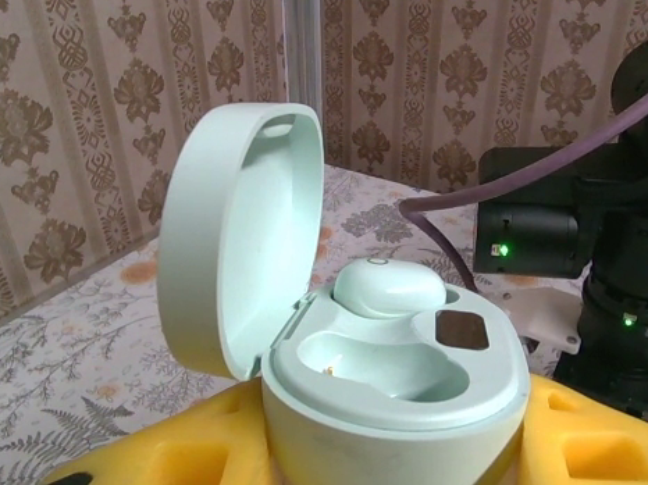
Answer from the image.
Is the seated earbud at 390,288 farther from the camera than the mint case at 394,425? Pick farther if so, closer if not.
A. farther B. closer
A

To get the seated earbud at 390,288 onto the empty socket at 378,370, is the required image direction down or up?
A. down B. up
A

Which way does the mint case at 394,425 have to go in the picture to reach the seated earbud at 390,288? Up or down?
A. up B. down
A

